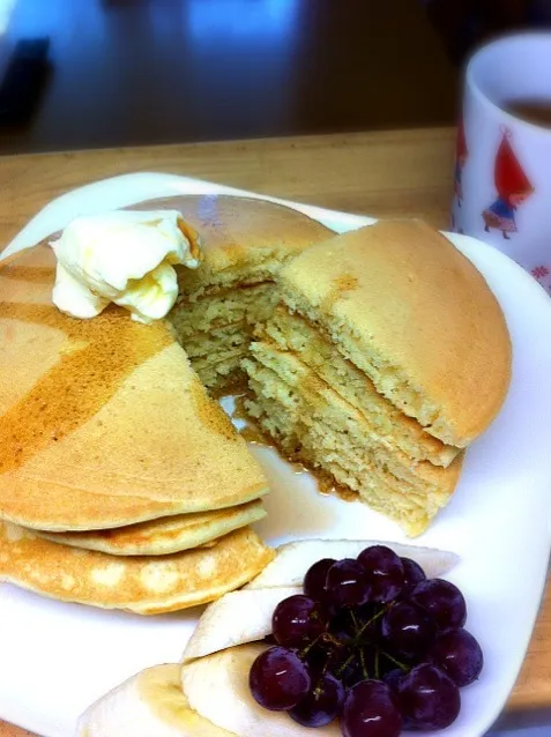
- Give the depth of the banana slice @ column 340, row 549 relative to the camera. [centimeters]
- 37.9 cm or so.
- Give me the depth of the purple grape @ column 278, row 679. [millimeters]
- Around 333 mm.
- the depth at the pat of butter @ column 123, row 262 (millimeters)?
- About 391 mm.
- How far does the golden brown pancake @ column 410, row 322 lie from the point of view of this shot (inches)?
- Estimated at 15.9 in.
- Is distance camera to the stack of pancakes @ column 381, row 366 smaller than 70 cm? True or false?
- true
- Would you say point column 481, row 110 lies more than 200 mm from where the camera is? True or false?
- true
